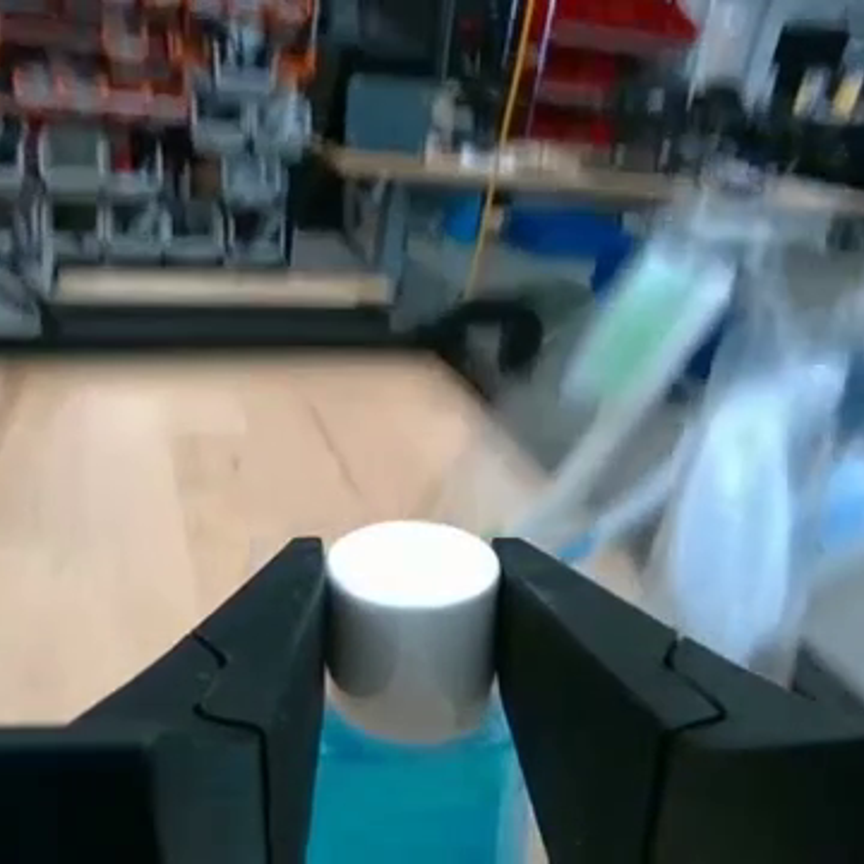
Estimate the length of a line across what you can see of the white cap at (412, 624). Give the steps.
Physical span: about 2.8 cm
Edge pixels: (412, 522), (412, 742)
Span in pixels = 742 - 522 = 220 px
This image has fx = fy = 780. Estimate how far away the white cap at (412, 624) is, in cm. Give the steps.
Distance from the camera = focal length * physical span / span in pixels = 780 * 2.8 / 220 = 9.9 cm
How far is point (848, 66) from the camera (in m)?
4.447
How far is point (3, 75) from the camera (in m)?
1.851
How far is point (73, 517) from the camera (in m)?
0.357
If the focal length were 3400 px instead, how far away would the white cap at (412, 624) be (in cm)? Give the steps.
Distance from the camera = focal length * physical span / span in pixels = 3400 * 2.8 / 220 = 43.3 cm
